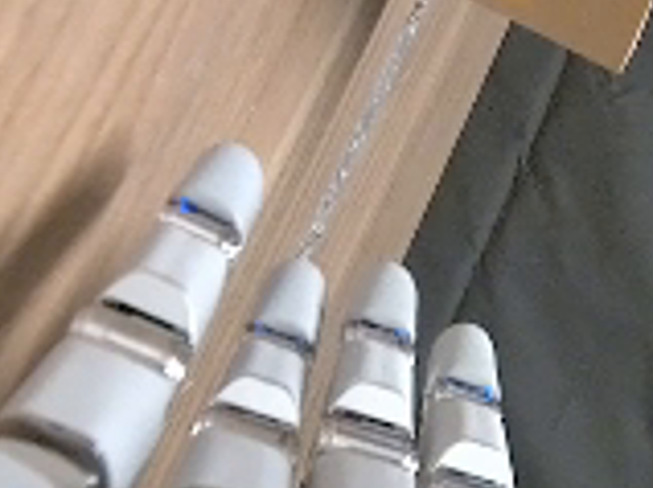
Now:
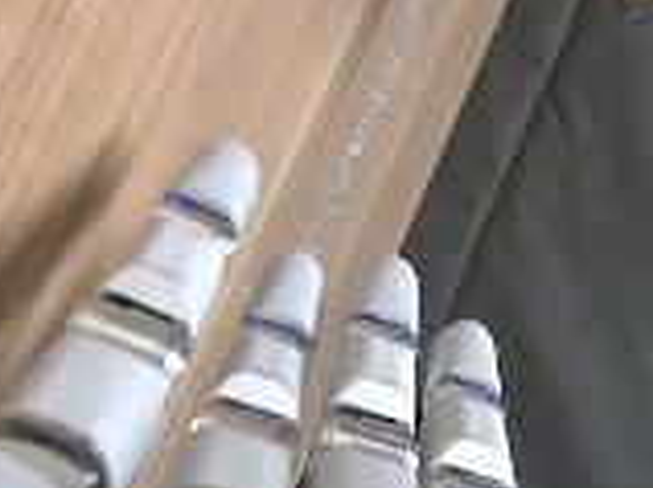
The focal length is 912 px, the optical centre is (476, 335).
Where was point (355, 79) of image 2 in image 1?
[313, 157]
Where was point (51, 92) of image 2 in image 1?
out of view
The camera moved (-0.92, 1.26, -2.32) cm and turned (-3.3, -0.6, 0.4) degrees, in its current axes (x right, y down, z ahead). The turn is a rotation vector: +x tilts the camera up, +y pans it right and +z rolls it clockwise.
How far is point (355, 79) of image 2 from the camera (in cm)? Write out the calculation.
Match in image 1: (313, 157)
Lens distortion: small, but non-square pixels can throw off triangulation
Depth by eye ≈ 34.1 cm
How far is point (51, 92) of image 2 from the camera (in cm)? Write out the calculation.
Match in image 1: out of view, so can't triangulate
Depth by eye ≈ 15.7 cm
